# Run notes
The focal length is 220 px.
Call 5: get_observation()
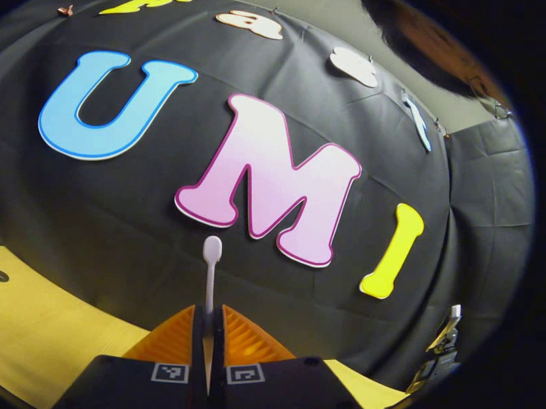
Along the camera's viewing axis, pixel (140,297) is 31.9 cm out.
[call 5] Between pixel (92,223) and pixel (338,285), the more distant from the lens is pixel (338,285).
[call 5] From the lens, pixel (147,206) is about 31.5 cm away.
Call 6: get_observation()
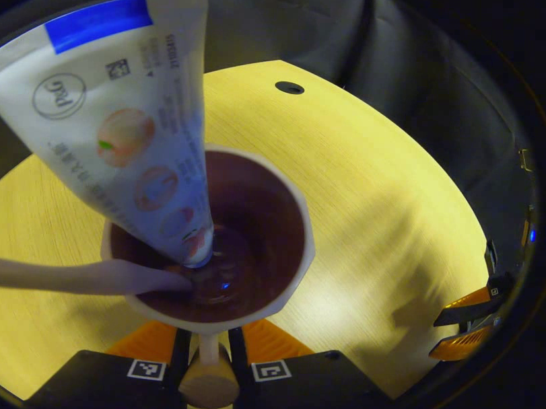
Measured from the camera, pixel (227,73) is 35.2 cm away.
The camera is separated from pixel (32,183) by 15.5 cm.
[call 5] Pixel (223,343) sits 8.5 cm from the camera.
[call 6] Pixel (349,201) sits 25.5 cm from the camera.
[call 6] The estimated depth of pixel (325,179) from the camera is 26.2 cm.
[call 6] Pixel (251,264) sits 15.0 cm from the camera.
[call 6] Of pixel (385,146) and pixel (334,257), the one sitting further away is pixel (385,146).
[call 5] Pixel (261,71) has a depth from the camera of 41.9 cm.
